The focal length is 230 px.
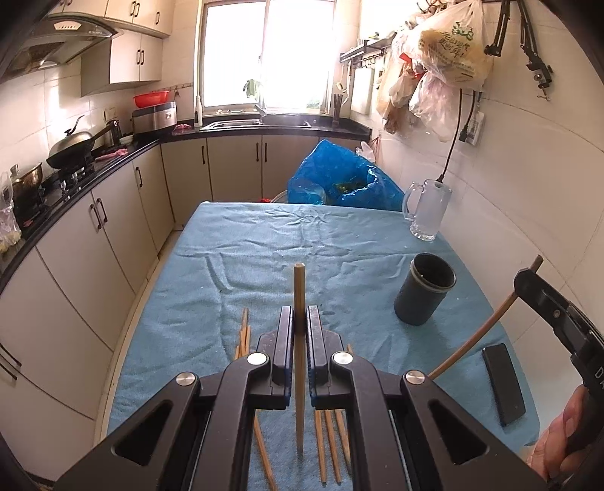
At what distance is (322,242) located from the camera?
516mm

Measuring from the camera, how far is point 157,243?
4.634 ft

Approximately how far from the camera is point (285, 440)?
0.677 ft

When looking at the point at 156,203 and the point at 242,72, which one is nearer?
the point at 156,203

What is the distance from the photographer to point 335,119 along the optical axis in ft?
5.536

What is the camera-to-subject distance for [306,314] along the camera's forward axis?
0.113 metres

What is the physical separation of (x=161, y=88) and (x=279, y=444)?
7.721 feet

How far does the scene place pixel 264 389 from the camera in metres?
0.069

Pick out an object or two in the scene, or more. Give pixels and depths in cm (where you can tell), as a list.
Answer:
- blue-clothed table (264, 241): 50.2 cm
- blue plastic bag (339, 177): 88.6 cm
- light wooden chopstick (299, 291)
- dark round utensil holder (424, 289): 30.5 cm
- black phone (503, 383)
- glass mug (428, 210)

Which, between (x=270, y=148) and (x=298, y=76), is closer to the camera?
(x=270, y=148)

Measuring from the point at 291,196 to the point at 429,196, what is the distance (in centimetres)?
45.8

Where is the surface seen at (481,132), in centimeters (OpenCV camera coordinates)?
(55.1, -36.7, 47.0)

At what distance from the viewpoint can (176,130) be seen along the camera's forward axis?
4.539ft

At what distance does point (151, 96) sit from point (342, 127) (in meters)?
1.551

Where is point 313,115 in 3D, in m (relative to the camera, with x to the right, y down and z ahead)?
(0.116, -1.169, 1.721)

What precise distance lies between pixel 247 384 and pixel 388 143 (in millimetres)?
1334

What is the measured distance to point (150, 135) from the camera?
1.202 metres

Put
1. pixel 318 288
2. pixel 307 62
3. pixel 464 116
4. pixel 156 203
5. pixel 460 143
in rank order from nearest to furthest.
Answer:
pixel 318 288 → pixel 464 116 → pixel 460 143 → pixel 156 203 → pixel 307 62
